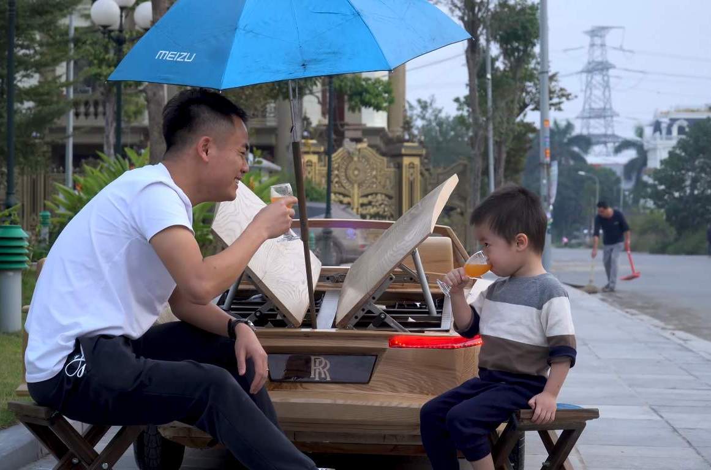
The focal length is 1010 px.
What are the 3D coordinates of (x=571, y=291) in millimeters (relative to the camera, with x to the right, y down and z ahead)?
(4104, 1076, 19156)

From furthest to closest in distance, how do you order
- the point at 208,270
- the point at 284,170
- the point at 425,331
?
the point at 284,170 > the point at 425,331 > the point at 208,270

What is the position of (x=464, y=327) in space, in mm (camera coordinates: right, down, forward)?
(443, 377, 4102)

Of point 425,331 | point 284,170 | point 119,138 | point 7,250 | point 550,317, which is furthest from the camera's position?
point 284,170

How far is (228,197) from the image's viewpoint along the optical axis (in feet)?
11.8

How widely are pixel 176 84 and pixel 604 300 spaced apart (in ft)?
47.3

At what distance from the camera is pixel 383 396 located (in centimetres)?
433

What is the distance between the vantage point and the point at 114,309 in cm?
324

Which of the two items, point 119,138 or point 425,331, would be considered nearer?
point 425,331

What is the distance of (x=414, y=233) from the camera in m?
4.42

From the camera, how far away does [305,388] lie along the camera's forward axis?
14.5 ft

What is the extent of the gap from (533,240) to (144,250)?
5.05ft

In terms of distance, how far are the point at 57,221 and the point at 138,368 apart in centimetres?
937

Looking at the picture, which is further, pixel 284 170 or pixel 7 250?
pixel 284 170

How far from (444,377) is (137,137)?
36954mm

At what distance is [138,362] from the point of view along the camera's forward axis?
321cm

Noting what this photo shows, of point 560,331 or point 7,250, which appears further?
point 7,250

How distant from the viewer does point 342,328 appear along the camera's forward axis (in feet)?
15.0

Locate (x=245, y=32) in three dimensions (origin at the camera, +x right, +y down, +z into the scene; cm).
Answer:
(-43, -80, 399)

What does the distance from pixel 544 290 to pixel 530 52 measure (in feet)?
123

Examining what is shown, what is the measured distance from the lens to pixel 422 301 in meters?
5.80

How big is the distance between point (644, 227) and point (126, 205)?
75.9m

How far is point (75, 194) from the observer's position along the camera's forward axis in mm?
11812
